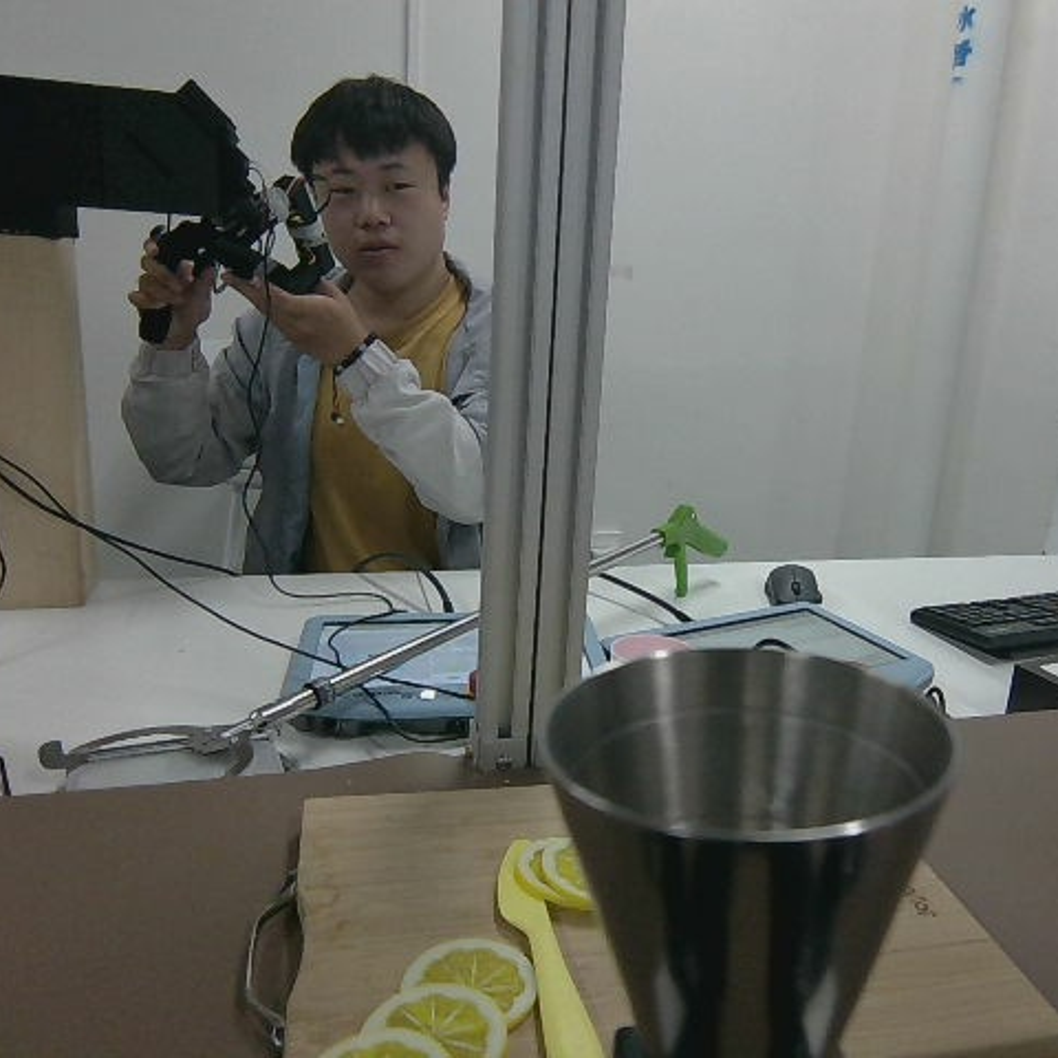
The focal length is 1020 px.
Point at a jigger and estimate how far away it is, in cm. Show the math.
Pixel: (750, 849)
Edges: (578, 853), (924, 853)
Size in the image = 924 - 578 = 346 px
Physical size ≈ 4.5 cm
Distance = focal length · physical size / size in the image = 1020 · 4.5 / 346 = 13.3 cm
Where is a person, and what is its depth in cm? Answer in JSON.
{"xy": [364, 375], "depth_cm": 116.8}
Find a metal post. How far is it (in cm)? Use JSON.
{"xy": [545, 375], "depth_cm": 58.1}
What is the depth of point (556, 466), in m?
0.598
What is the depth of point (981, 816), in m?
0.647
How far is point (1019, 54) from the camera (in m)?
2.396
